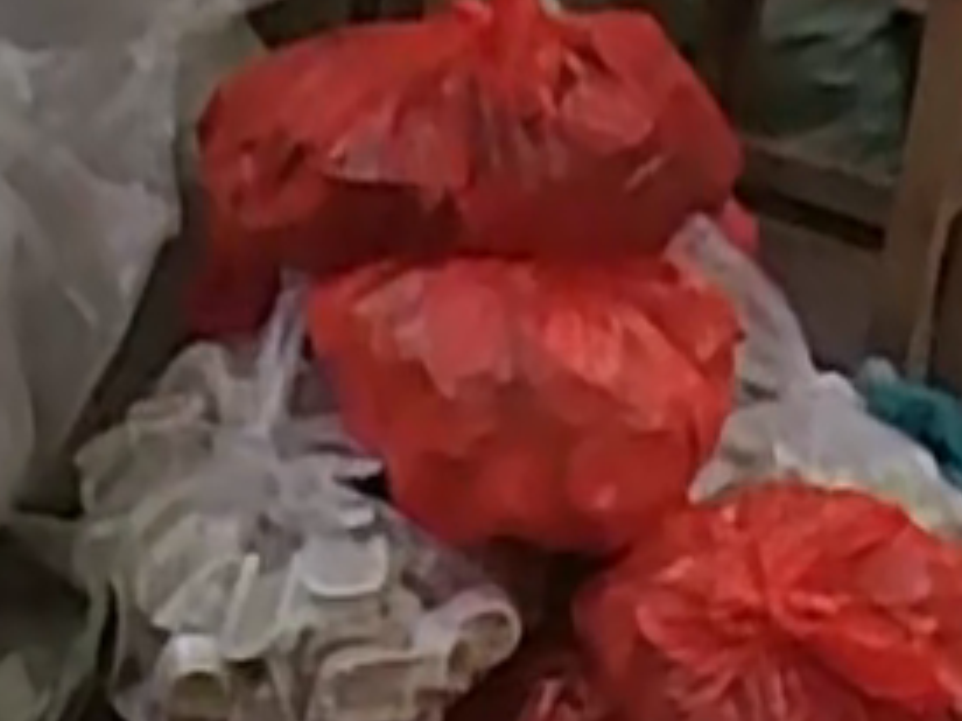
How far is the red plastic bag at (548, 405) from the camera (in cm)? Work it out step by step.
Edge pixels: (308, 341), (741, 341)
Real size ≈ 22.0 cm
Size in the image = 741 - 308 = 433 px
Focal length ≈ 2300 px
Distance = focal length · real size / size in the image = 2300 · 22.0 / 433 = 116.9 cm
